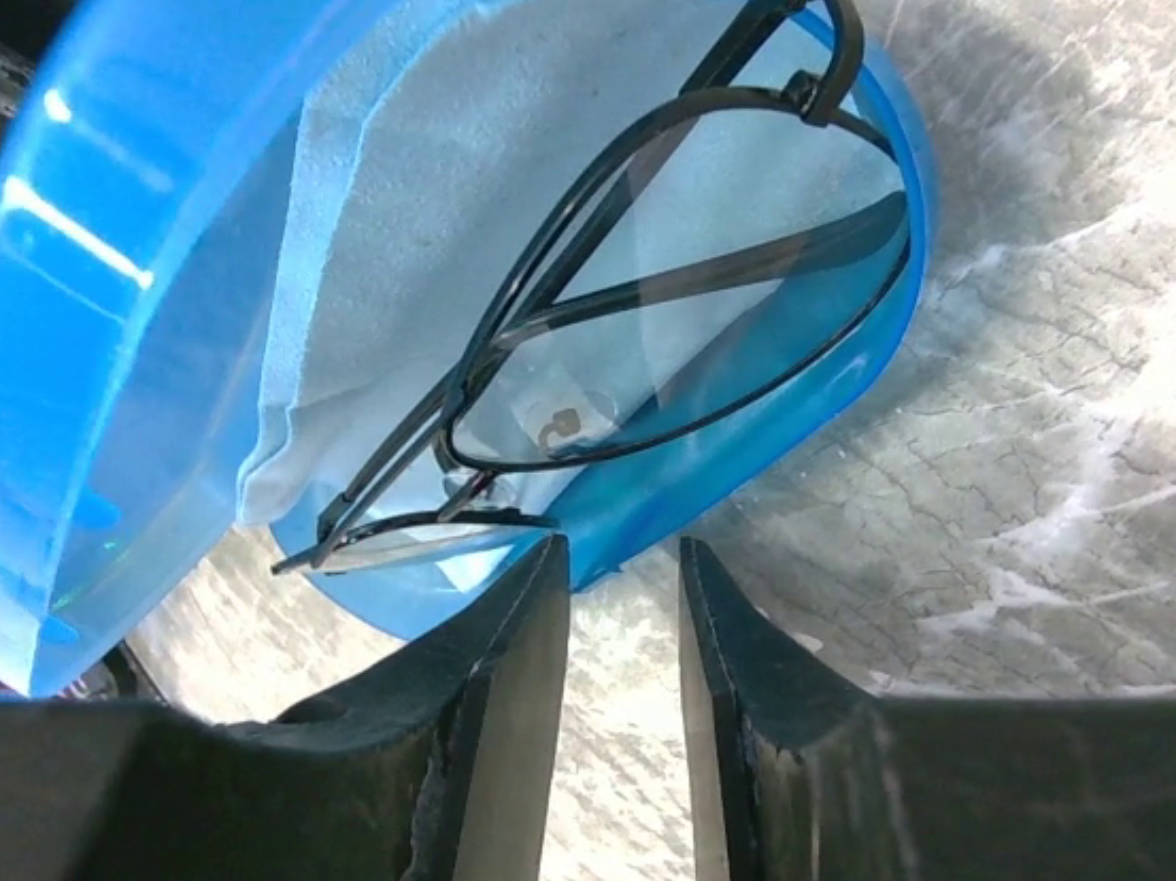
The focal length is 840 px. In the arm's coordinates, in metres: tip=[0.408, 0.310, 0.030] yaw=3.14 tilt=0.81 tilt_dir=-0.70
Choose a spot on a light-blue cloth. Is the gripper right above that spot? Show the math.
Light-blue cloth: pixel (454, 128)
Spot straight below the gripper: (621, 558)
Error right in the picture ≈ 0.015 m, ignoring height (the point only appears left of the landing spot because of the viewpoint)
Error up in the picture ≈ 0.073 m
Picture right, in the arm's axes = (cos(yaw), sin(yaw)) = (cos(3.14), sin(3.14)) = (-1.000, 0.002)
Picture up, in the arm's axes = (-sin(yaw), cos(yaw)) = (-0.002, -1.000)
Move = error right * picture right + error up * picture up = 0.015 * (-1.000, 0.002) + 0.073 * (-0.002, -1.000) = (-0.015, -0.073) m
New position = tip + move = (0.408, 0.310) + (-0.015, -0.073) = (0.393, 0.237) m
Length of the move = sqrt((-0.015)^2 + (-0.073)^2) = 0.075 m
Lined up (within 0.02 m)? 0.075 >= 0.02, so no
